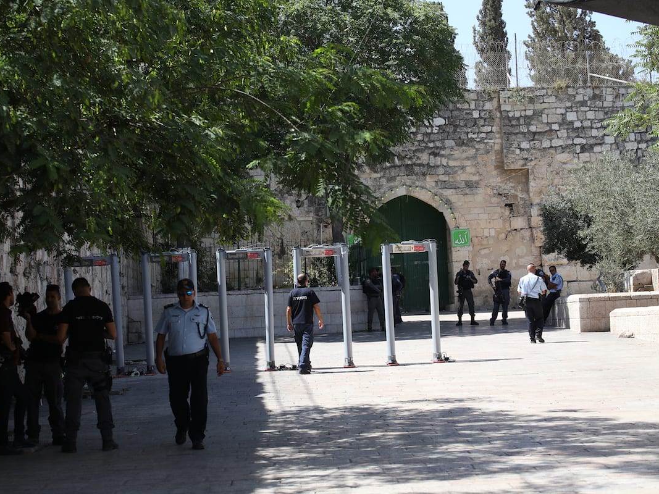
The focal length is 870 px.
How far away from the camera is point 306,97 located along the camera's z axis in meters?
7.58

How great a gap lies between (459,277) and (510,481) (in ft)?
53.9

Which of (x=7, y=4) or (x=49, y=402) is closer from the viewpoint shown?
(x=7, y=4)

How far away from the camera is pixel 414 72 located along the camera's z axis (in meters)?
21.3

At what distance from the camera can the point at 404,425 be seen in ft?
25.7

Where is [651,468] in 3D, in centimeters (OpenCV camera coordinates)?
(208, 143, 560)

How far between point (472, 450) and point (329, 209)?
7.01 ft

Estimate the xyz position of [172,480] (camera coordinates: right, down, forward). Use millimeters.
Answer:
(-1067, 1584, 5909)

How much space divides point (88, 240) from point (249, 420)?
2.82m

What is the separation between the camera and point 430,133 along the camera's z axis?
2864 centimetres

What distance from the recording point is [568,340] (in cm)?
1643

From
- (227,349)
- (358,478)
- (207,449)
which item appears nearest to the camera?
(358,478)

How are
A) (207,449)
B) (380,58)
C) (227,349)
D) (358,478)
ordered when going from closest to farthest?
(358,478) → (207,449) → (227,349) → (380,58)

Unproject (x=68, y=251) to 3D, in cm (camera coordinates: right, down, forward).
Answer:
(-257, 4, 862)

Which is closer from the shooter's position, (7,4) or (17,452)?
(7,4)

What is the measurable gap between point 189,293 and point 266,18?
2701mm

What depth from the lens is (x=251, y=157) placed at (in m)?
8.83

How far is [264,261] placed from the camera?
13.7 metres

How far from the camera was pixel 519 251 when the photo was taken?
28.9 metres

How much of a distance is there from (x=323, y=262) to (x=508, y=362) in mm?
10866

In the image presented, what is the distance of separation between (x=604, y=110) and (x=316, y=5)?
12.4 meters

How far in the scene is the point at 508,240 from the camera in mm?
28855

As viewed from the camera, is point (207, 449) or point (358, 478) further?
point (207, 449)
